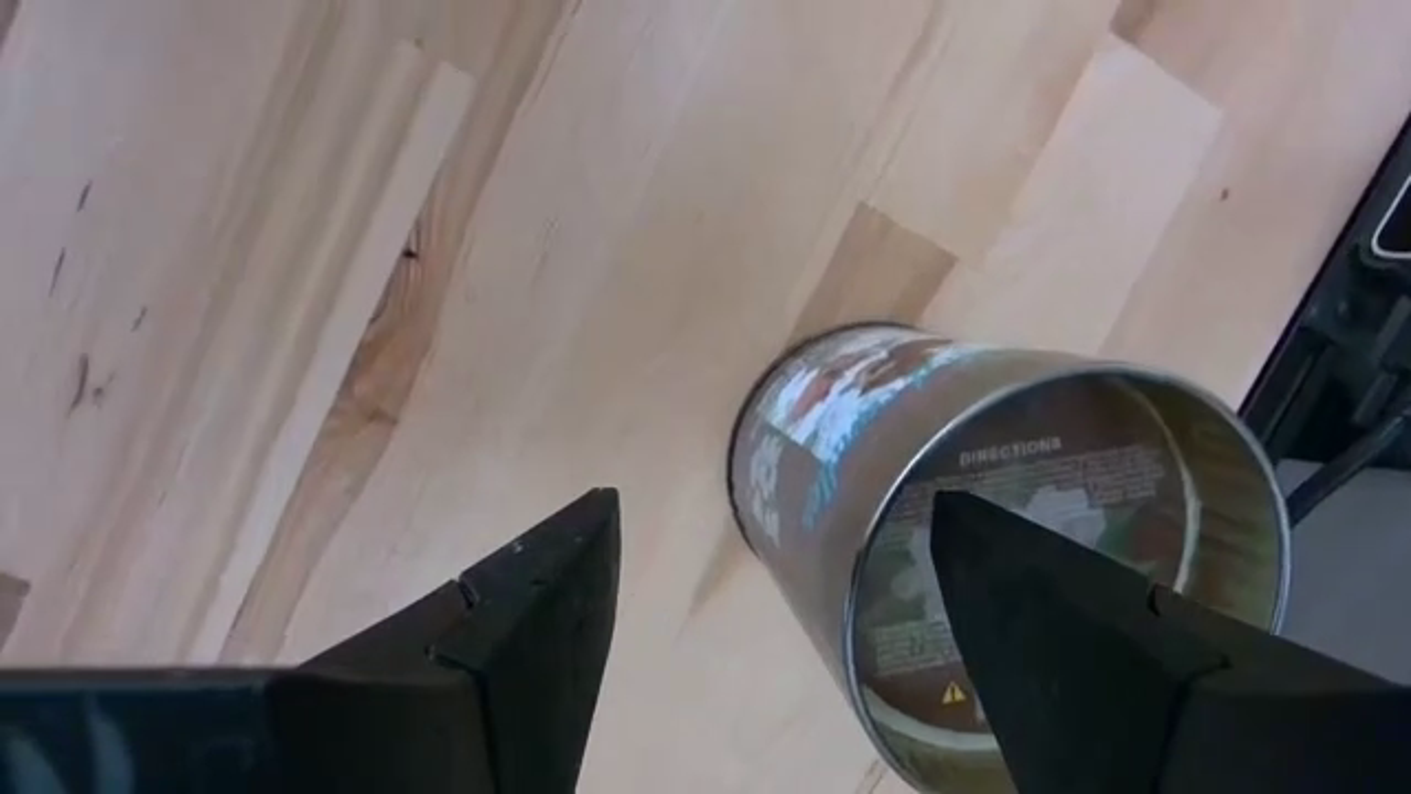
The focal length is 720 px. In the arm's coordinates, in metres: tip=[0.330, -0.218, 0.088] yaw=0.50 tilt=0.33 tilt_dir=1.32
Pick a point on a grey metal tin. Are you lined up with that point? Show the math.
Grey metal tin: pixel (882, 442)
Where the gripper would land: (680, 445)
Gap right in the picture ≈ 0.016 m
Gap up in the picture ≈ 0.013 m
Picture right, in the arm's axes = (cos(yaw), sin(yaw)) = (cos(0.50), sin(0.50)) = (0.878, 0.479)
Picture up, in the arm's axes = (-sin(yaw), cos(yaw)) = (-0.479, 0.878)
Move = gap right × picture right + gap up × picture up = 0.016 × (0.878, 0.479) + 0.013 × (-0.479, 0.878) = (0.008, 0.019) m
Target = tip + move = (0.330, -0.218) + (0.008, 0.019) = (0.338, -0.199) m
Length of the move = √(0.008² + 0.019²) = 0.021 m
Lined up (within 0.02 m)? 0.021 ≥ 0.02, so no
